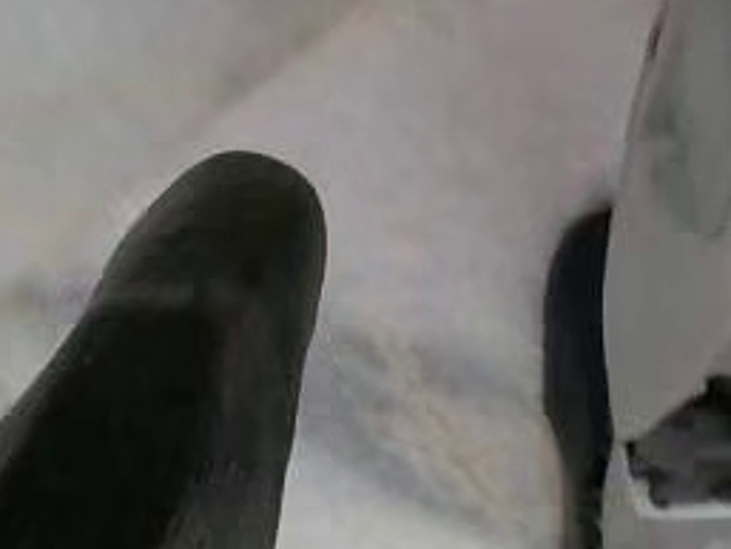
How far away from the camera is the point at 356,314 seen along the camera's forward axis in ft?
1.842

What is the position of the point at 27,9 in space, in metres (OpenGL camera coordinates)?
(-0.156, 0.123, -0.552)

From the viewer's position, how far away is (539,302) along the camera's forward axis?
55.2 centimetres

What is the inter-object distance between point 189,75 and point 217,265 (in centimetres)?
48.0

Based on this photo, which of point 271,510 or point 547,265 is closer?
point 271,510

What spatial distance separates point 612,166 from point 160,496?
494 millimetres

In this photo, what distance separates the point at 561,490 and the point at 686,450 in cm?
28.0

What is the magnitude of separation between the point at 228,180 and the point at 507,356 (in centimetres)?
46.7

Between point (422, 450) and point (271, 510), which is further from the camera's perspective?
point (422, 450)

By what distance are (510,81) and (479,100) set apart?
0.017 meters

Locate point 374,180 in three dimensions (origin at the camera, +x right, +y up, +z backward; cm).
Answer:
(0.4, 4.5, -54.9)

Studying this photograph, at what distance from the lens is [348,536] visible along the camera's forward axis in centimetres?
57.8

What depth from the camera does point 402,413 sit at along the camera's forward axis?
0.567 meters

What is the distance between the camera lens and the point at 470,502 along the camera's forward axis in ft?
1.870

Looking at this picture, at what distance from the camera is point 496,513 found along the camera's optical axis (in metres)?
0.569

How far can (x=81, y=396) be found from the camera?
0.225ft

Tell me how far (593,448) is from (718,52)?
327 millimetres

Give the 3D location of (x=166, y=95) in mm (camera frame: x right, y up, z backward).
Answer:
(-92, 84, -552)

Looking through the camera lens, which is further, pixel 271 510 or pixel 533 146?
pixel 533 146

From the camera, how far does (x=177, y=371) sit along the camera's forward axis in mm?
71

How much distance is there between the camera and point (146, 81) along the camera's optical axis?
21.71 inches
